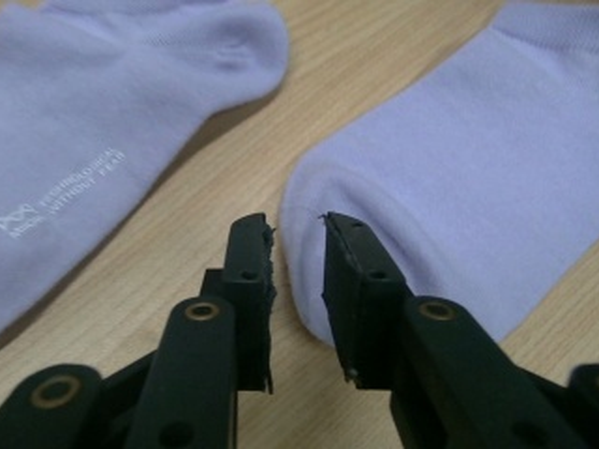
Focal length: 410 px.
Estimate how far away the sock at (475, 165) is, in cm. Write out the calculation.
Real size: about 8.3 cm
Endpoints: (415, 85), (558, 277)
Size in the image = sqrt((558 - 415)^2 + (277 - 85)^2) = 239 px
Depth = focal length * real size / size in the image = 410 * 8.3 / 239 = 14.2 cm
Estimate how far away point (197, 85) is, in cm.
14.0
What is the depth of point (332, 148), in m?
0.140
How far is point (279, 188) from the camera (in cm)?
13.7
